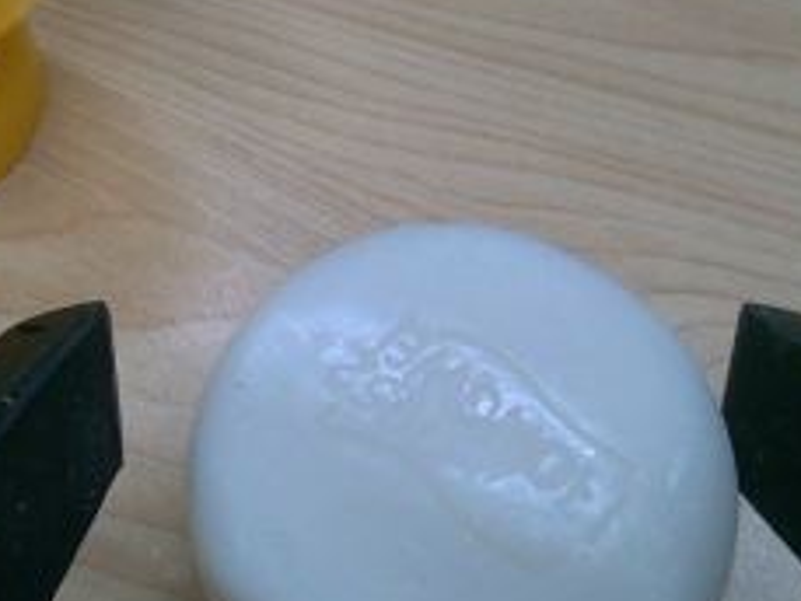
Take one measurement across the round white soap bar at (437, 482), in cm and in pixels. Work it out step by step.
True size: about 6.1 cm
Edges: (190, 482), (732, 482)
Size in pixels = 732 - 190 = 542 px
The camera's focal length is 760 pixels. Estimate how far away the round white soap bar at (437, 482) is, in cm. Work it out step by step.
Distance from the camera = focal length * true size / size in pixels = 760 * 6.1 / 542 = 8.6 cm
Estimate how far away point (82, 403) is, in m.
0.085
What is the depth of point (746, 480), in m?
0.090
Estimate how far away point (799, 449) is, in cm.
8.2
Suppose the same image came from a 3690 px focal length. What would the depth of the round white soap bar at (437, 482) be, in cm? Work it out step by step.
Distance from the camera = focal length * true size / size in pixels = 3690 * 6.1 / 542 = 41.5 cm
